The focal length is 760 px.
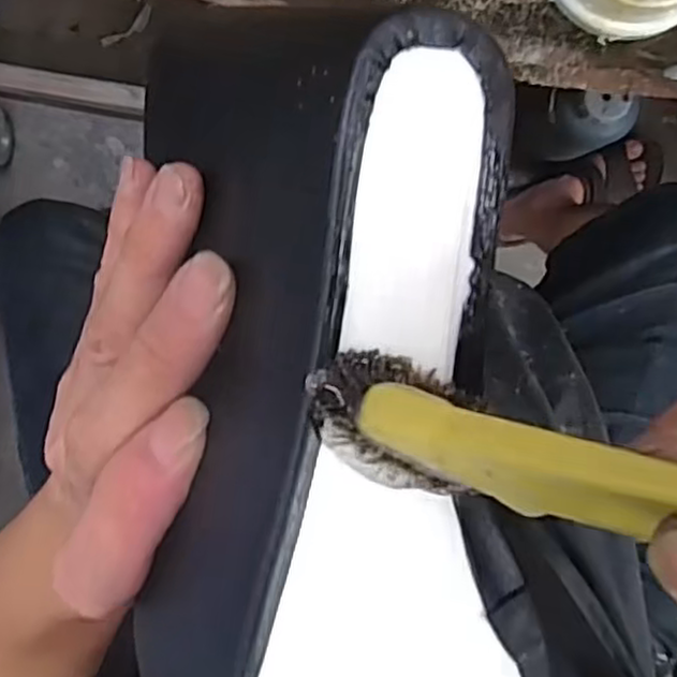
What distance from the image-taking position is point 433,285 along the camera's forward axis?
14.6 centimetres

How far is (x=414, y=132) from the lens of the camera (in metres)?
0.137

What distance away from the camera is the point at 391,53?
0.130 meters

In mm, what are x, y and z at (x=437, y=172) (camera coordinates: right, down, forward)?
(18, -32, 141)

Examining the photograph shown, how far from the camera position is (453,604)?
165 millimetres

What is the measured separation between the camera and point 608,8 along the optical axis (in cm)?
34.8

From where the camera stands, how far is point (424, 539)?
6.18 inches

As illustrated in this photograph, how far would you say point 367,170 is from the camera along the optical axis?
0.135 metres

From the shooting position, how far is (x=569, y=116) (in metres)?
0.836

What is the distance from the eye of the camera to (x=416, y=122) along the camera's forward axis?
137mm

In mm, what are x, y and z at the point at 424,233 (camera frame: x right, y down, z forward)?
(16, -21, 143)

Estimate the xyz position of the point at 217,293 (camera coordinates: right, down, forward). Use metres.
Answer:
(-0.026, -0.011, 0.159)
